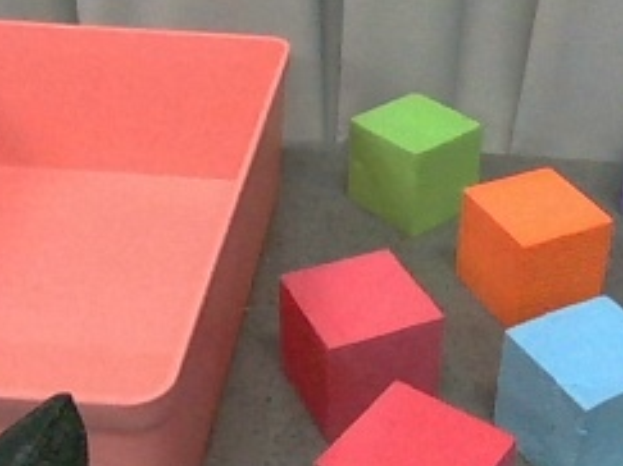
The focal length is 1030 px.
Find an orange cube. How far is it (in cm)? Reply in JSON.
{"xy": [534, 239], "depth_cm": 53.4}
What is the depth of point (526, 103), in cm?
71.5
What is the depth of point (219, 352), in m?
0.470
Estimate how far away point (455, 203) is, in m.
0.653
